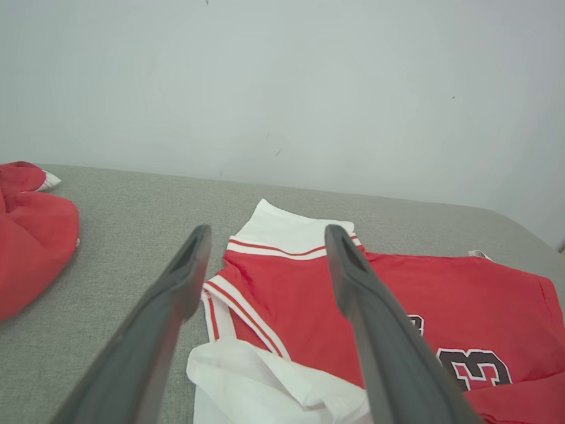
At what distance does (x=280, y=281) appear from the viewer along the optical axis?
275mm

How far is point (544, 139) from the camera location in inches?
31.82

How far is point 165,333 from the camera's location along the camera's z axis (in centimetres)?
6.7

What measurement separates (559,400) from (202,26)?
0.644 meters

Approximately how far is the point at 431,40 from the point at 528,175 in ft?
1.872

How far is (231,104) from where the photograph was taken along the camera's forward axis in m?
0.554

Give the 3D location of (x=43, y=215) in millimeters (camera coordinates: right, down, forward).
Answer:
(-211, 4, 237)

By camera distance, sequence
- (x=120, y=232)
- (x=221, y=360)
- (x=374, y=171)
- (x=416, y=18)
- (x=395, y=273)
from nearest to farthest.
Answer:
(x=221, y=360) → (x=120, y=232) → (x=395, y=273) → (x=416, y=18) → (x=374, y=171)

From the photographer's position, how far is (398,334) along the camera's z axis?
0.218 feet

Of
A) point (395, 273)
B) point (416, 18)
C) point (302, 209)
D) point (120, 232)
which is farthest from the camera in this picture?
point (416, 18)

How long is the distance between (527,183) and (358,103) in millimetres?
652

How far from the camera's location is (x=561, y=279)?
44.8 centimetres

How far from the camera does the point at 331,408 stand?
18.3 cm

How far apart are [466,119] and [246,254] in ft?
2.276

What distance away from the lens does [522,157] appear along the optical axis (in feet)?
2.709

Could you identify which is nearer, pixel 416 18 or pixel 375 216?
pixel 375 216

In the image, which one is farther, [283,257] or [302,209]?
[302,209]

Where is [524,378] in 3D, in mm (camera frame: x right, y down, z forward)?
(222, 154, 270)

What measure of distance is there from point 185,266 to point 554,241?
146.7cm

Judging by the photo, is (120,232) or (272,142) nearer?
(120,232)

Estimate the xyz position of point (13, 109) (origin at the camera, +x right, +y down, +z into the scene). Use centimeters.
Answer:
(-48.0, -18.2, 46.2)

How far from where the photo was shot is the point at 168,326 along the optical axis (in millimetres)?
69

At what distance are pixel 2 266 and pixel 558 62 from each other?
1.064 metres
